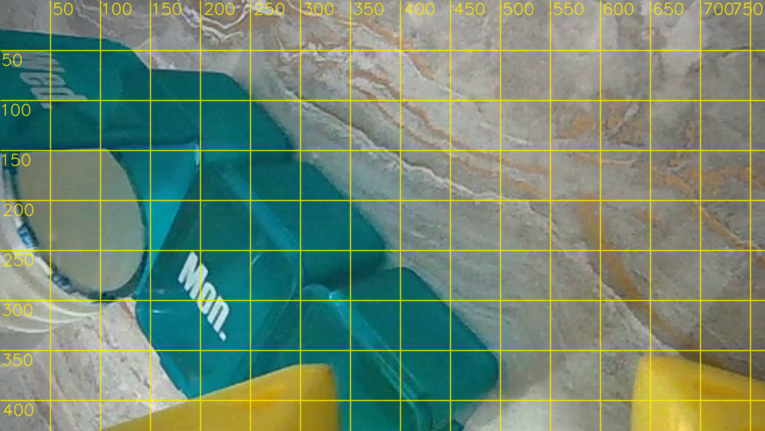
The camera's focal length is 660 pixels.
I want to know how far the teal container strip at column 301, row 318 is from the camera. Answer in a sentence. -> The teal container strip at column 301, row 318 sits about 99 mm away.
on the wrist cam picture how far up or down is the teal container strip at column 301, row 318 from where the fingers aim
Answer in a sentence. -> You need 5 mm up.
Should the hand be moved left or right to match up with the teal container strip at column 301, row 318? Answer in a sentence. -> The answer is left.
